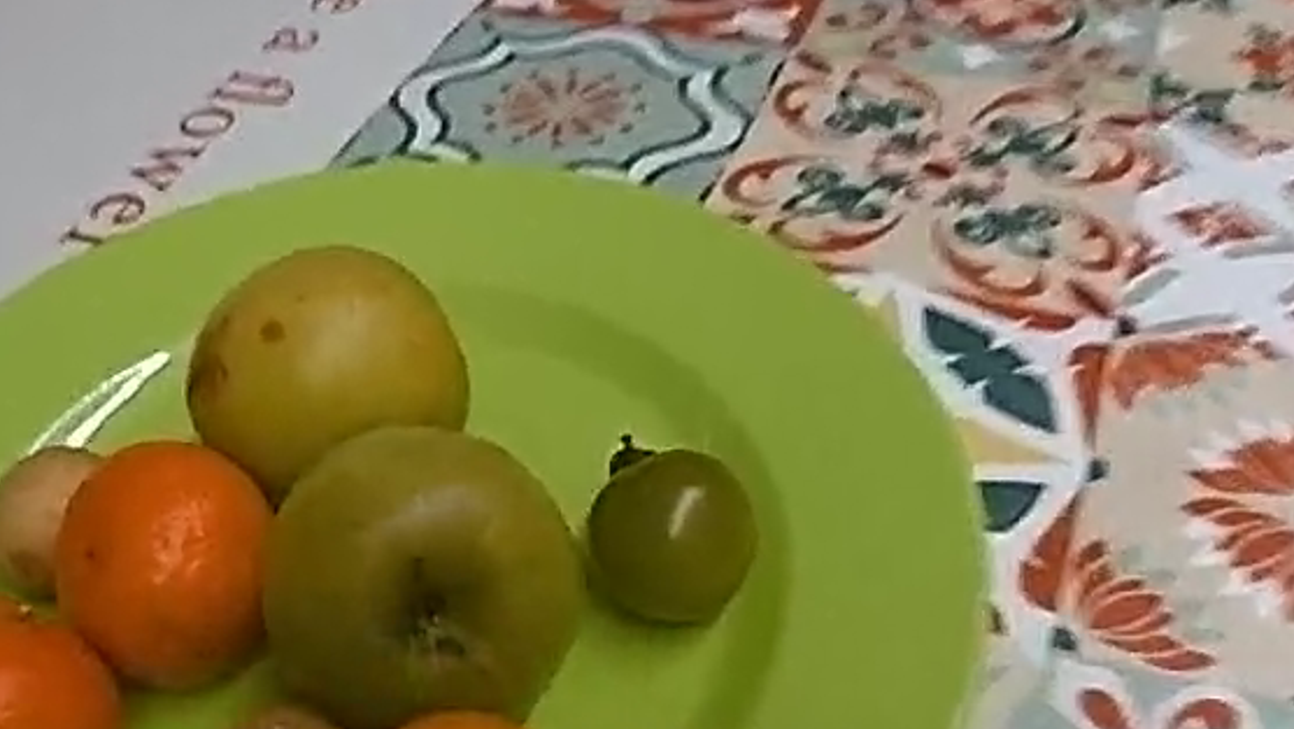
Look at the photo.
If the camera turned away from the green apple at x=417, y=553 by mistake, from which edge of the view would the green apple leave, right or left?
left
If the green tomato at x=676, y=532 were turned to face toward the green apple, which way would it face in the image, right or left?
left
